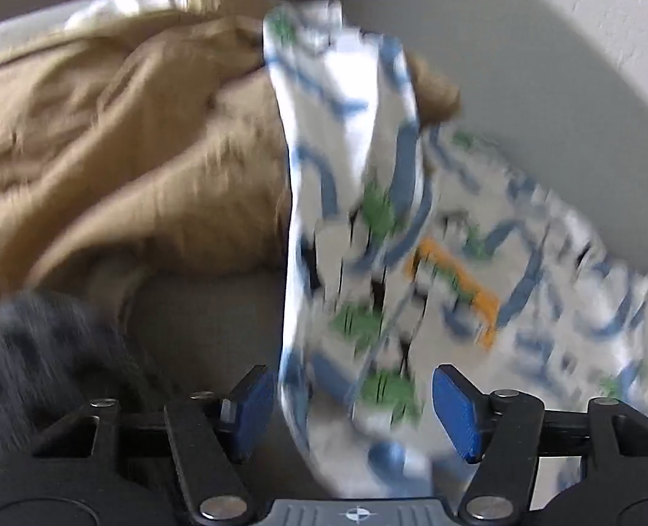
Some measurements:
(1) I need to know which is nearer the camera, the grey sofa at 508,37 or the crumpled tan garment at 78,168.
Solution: crumpled tan garment
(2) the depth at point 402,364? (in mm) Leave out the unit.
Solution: 295
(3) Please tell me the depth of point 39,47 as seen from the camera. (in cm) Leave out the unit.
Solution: 25.5
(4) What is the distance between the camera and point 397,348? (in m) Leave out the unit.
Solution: 0.301
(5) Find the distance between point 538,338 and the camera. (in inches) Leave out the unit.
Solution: 15.8
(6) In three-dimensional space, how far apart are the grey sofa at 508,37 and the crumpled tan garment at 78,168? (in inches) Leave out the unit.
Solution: 26.6
